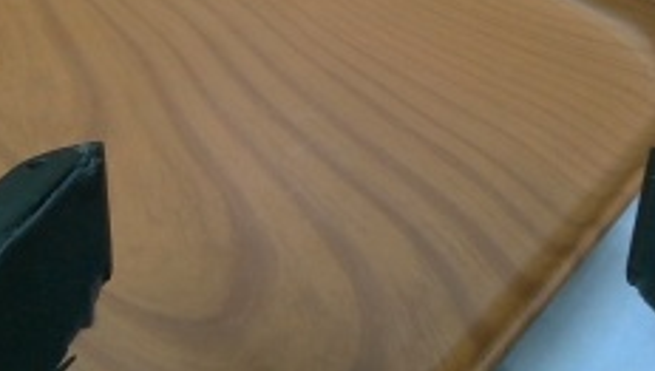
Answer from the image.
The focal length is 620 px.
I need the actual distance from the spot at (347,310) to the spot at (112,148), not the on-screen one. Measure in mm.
73 mm.
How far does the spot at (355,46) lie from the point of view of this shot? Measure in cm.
17.4 cm.
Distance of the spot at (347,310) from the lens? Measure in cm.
13.4 cm.
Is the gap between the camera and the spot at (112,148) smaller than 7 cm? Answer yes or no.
No.
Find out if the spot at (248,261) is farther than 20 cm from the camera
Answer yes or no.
No.
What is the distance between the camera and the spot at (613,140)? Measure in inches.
6.1 in.
